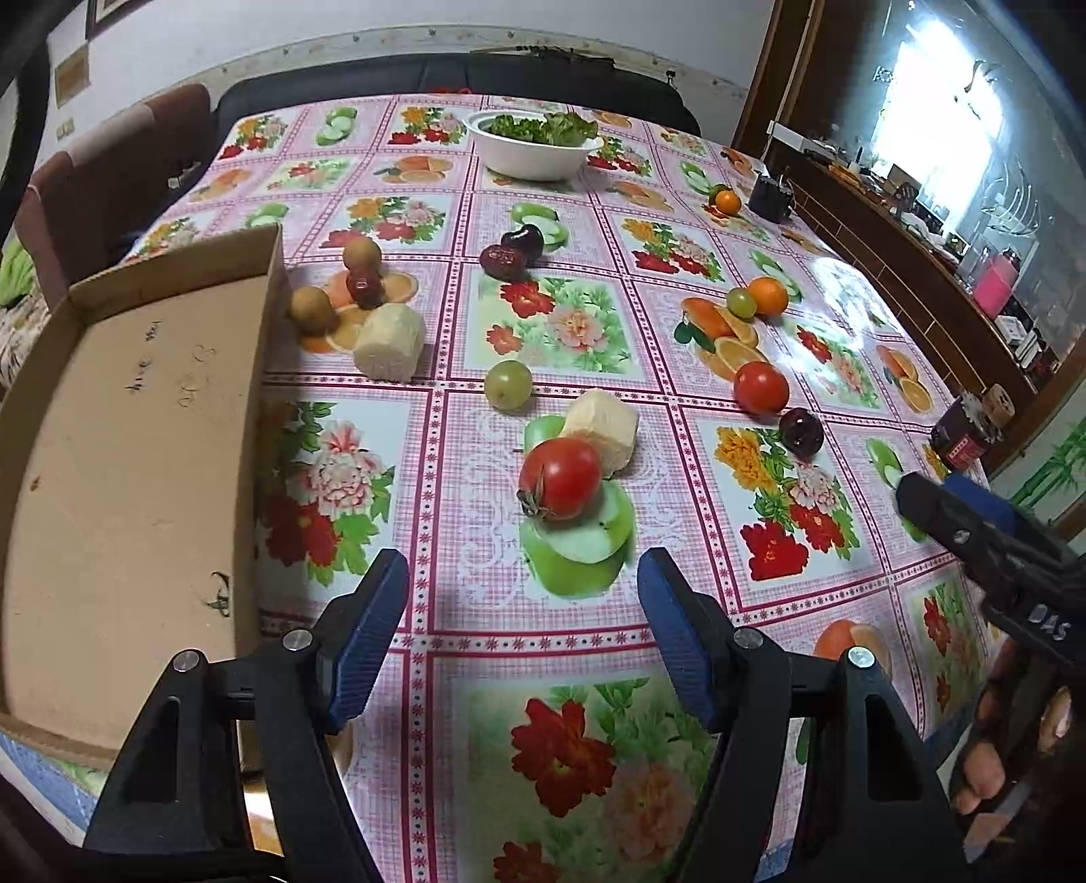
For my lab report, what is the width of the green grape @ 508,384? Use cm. Just about 2.3 cm.
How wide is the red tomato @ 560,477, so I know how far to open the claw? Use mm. About 32 mm.
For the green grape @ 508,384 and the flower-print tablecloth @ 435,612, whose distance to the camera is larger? Looks like the green grape.
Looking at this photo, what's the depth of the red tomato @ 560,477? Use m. I'd say 0.149 m.
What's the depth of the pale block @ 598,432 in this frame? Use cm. 16.5 cm.
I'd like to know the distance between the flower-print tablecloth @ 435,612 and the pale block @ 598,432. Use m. Roughly 0.093 m.
